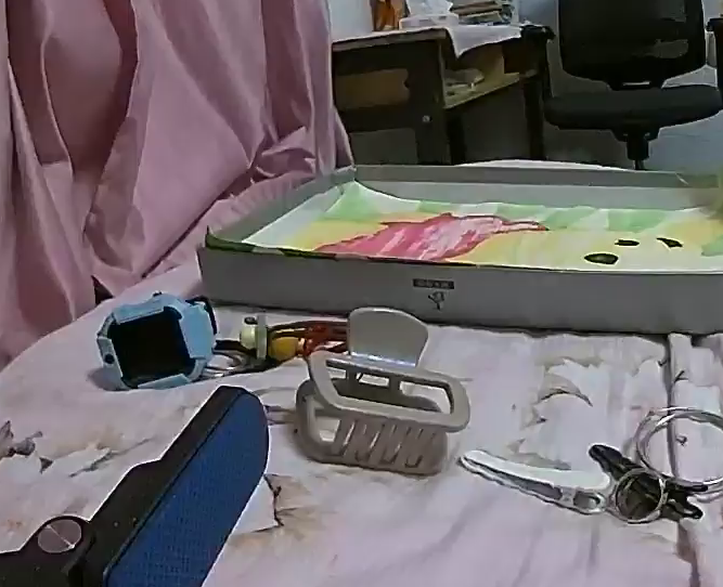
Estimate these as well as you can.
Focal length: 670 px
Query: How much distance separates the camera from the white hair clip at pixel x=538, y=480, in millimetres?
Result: 232 mm
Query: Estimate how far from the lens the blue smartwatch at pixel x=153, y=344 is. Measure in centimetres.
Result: 31 cm
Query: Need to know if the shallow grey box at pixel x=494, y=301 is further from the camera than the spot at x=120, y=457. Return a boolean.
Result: true
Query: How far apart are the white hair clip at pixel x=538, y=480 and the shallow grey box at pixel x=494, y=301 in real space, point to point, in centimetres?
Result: 13 cm
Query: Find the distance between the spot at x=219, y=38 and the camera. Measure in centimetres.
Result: 100 cm
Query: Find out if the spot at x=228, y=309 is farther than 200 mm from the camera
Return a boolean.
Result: true
